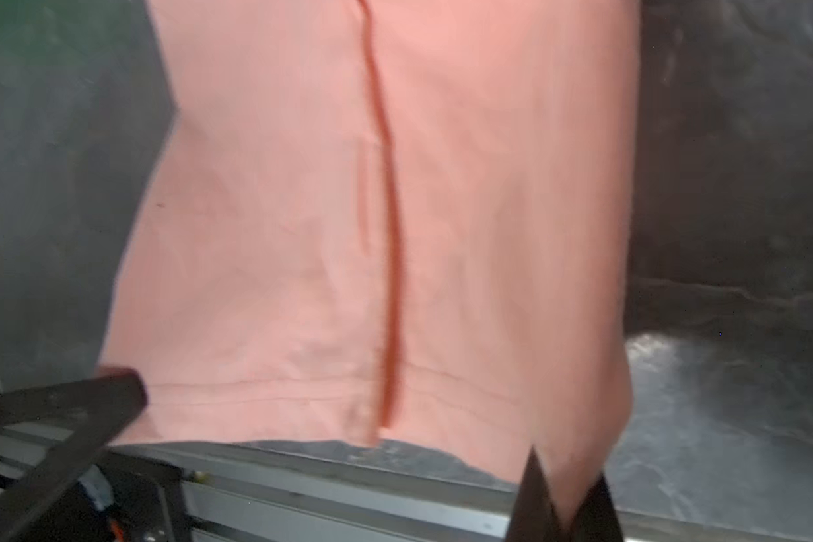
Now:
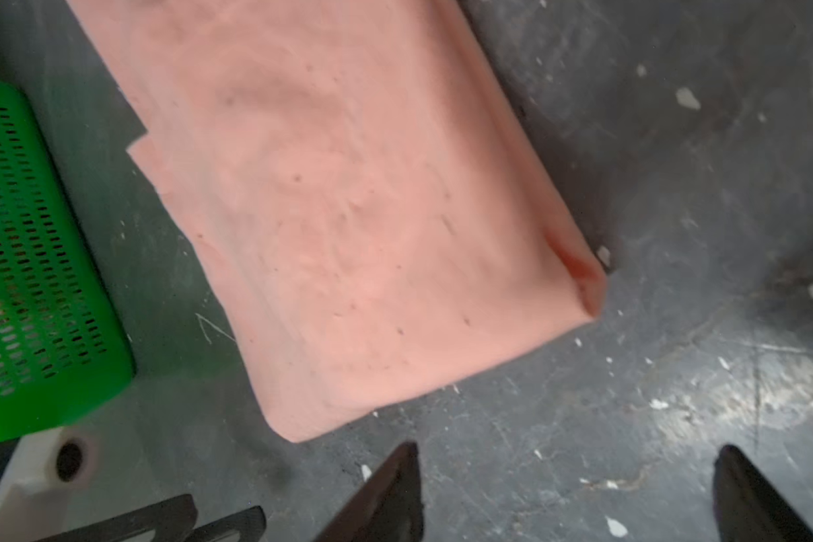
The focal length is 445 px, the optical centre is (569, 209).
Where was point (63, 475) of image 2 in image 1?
out of view
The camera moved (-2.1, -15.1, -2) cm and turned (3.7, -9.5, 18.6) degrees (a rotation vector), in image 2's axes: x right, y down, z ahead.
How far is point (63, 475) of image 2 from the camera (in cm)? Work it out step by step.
Match in image 1: out of view, so can't triangulate
Estimated depth ~ 24.8 cm
